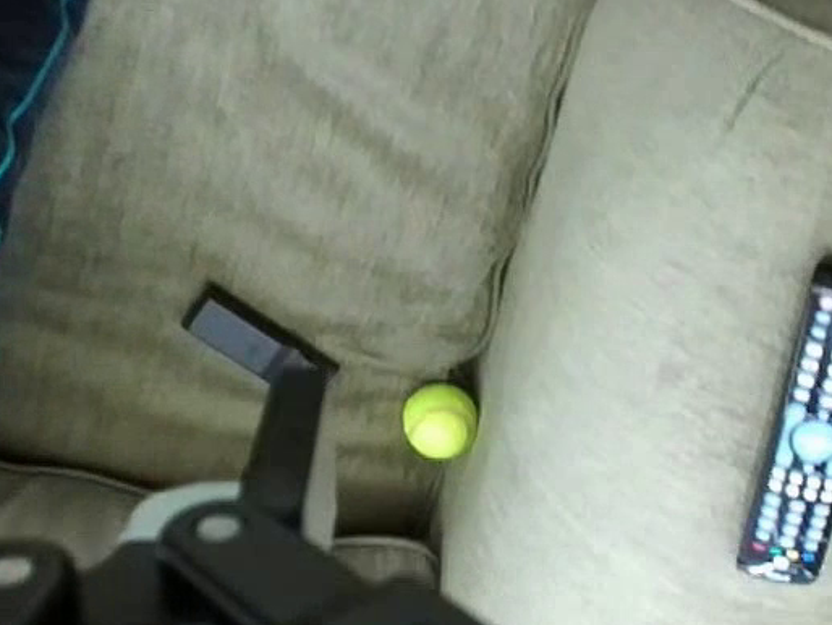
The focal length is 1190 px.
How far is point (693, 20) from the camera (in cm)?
72.9
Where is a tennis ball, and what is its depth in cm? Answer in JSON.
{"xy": [442, 423], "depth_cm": 100.6}
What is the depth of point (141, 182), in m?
0.956
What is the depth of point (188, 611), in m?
0.110
